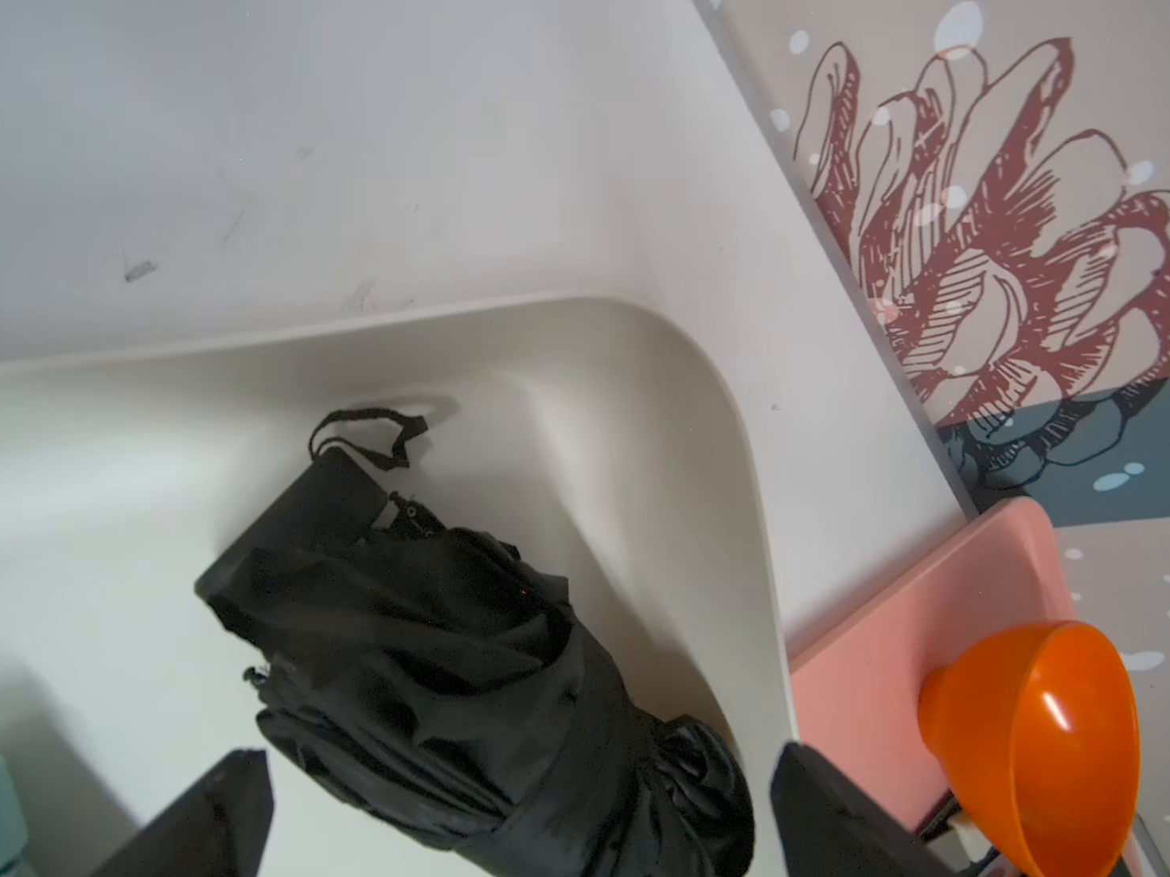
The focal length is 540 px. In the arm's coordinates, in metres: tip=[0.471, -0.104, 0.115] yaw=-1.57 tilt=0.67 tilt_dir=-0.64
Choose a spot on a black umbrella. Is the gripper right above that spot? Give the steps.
Black umbrella: at (445, 694)
Going straight down, the gripper lands at: (461, 704)
Offset right in the image ≈ -0.003 m
Offset up in the image ≈ 0.001 m
Image right, in the arm's axes = (cos(yaw), sin(yaw)) = (cos(-1.57), sin(-1.57)) = (0.001, -1.000)
Image up, in the arm's axes = (-sin(yaw), cos(yaw)) = (1.000, 0.001)
Move = offset right · image right + offset up · image up = -0.003 · (0.001, -1.000) + 0.001 · (1.000, 0.001) = (0.001, 0.003) m
Goal = tip + move = (0.471, -0.104) + (0.001, 0.003) = (0.472, -0.101) m
Length of the move = √(0.001² + 0.003²) = 0.003 m
Lined up (within 0.02 m)? 0.003 < 0.02, so yes
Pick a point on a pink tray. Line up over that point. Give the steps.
Pink tray: at (986, 585)
Going straight down, the gripper lands at: (461, 704)
Offset right in the image ≈ 0.335 m
Offset up in the image ≈ -0.002 m
Image right, in the arm's axes = (cos(yaw), sin(yaw)) = (cos(-1.57), sin(-1.57)) = (0.001, -1.000)
Image up, in the arm's axes = (-sin(yaw), cos(yaw)) = (1.000, 0.001)
Move = offset right · image right + offset up · image up = 0.335 · (0.001, -1.000) + (-0.002) · (1.000, 0.001) = (-0.002, -0.335) m
Goal = tip + move = (0.471, -0.104) + (-0.002, -0.335) = (0.469, -0.439) m
Length of the move = √((-0.002)² + (-0.335)²) = 0.335 m
Lined up to begin with (within 0.02 m)? 0.335 ≥ 0.02, so no
